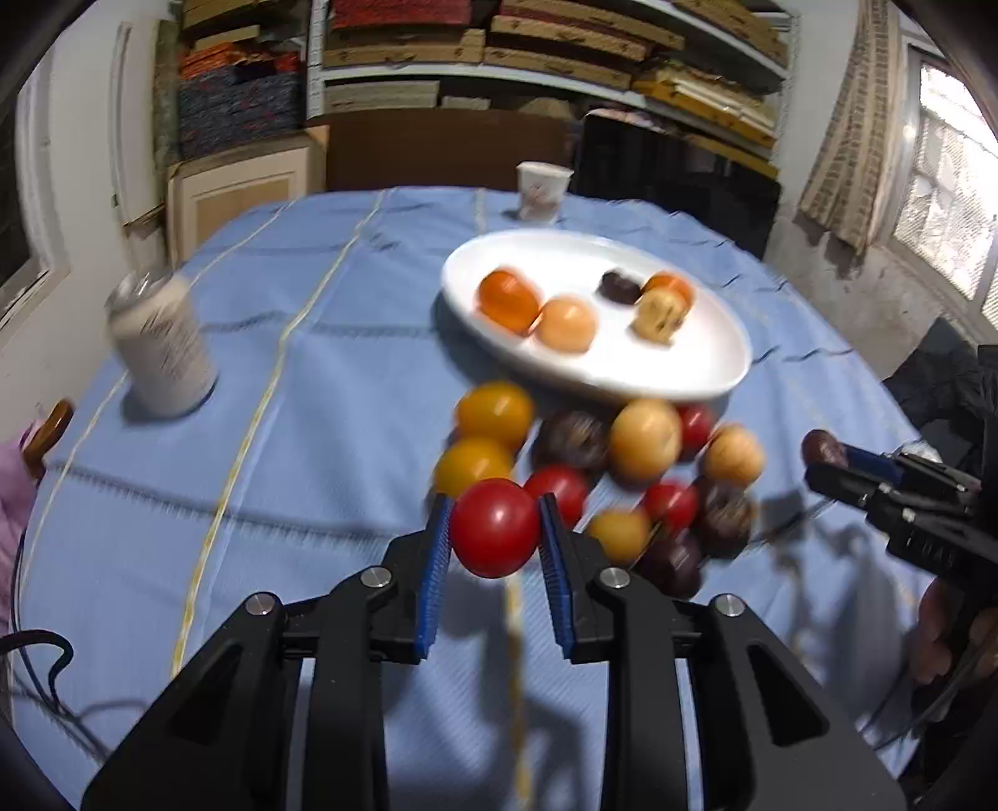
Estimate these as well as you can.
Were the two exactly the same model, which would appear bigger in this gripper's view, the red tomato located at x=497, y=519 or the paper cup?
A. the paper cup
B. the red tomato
B
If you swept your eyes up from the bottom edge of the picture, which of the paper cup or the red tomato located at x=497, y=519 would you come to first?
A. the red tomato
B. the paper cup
A
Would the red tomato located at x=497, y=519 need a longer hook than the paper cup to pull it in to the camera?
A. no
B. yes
A
